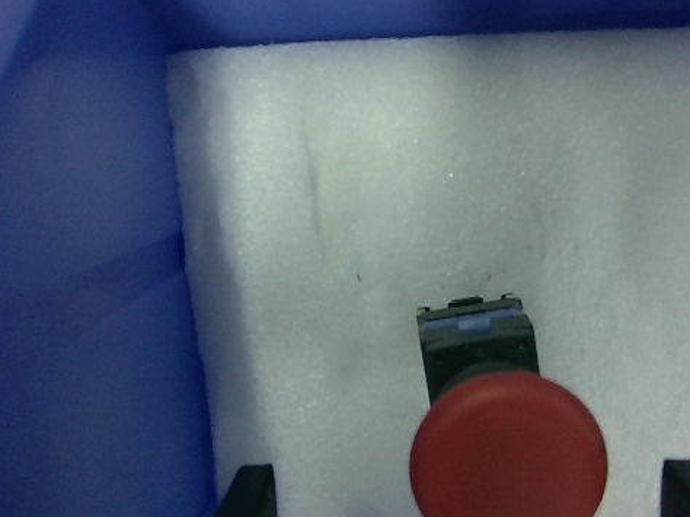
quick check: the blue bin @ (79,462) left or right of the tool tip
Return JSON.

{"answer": "left"}

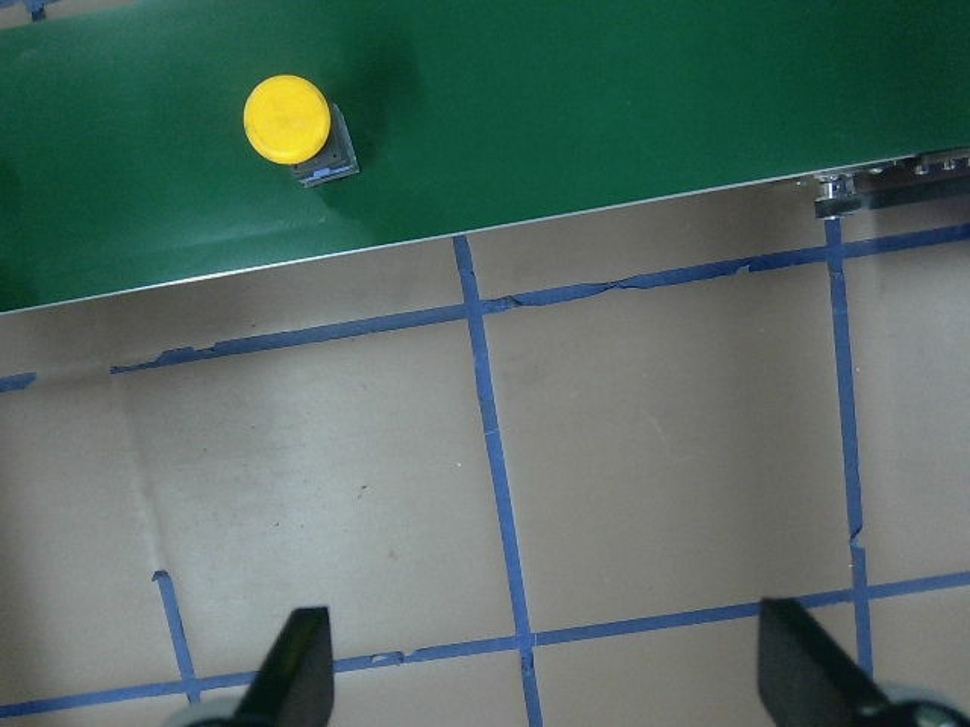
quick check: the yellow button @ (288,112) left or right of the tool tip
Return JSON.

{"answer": "left"}

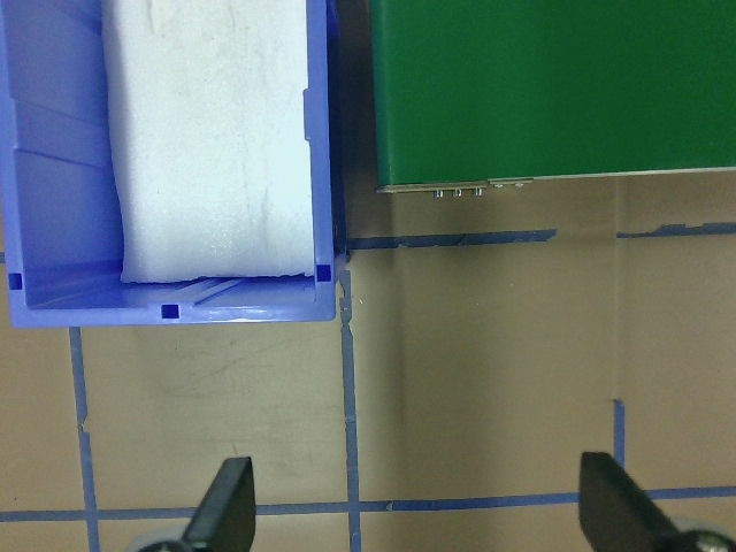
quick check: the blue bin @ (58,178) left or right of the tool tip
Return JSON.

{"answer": "left"}

